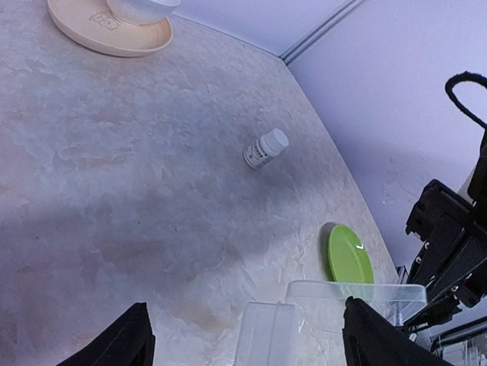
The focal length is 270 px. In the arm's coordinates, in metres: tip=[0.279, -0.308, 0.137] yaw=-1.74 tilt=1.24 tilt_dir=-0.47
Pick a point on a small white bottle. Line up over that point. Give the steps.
Small white bottle: pixel (266, 148)
Going straight down, the gripper lands at: (134, 333)
Offset right in the image ≈ 0.112 m
Offset up in the image ≈ 0.232 m
Image right, in the arm's axes = (cos(yaw), sin(yaw)) = (cos(-1.74), sin(-1.74)) = (-0.168, -0.986)
Image up, in the arm's axes = (-sin(yaw), cos(yaw)) = (0.986, -0.168)
Move = offset right · image right + offset up · image up = 0.112 · (-0.168, -0.986) + 0.232 · (0.986, -0.168) = (0.210, -0.149) m
Target = tip + move = (0.279, -0.308) + (0.210, -0.149) = (0.489, -0.457) m
Distance to move = √(0.210² + (-0.149)²) = 0.257 m
Lined up already (within 0.02 m)? 0.257 ≥ 0.02, so no
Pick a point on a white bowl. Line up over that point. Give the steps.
White bowl: pixel (132, 11)
Going straight down, the gripper lands at: (134, 333)
Offset right in the image ≈ -0.126 m
Offset up in the image ≈ 0.346 m
Image right, in the arm's axes = (cos(yaw), sin(yaw)) = (cos(-1.74), sin(-1.74)) = (-0.168, -0.986)
Image up, in the arm's axes = (-sin(yaw), cos(yaw)) = (0.986, -0.168)
Move = offset right · image right + offset up · image up = -0.126 · (-0.168, -0.986) + 0.346 · (0.986, -0.168) = (0.362, 0.066) m
Target = tip + move = (0.279, -0.308) + (0.362, 0.066) = (0.641, -0.242) m
Distance to move = √(0.362² + 0.066²) = 0.368 m
Lined up already (within 0.02 m)? 0.368 ≥ 0.02, so no
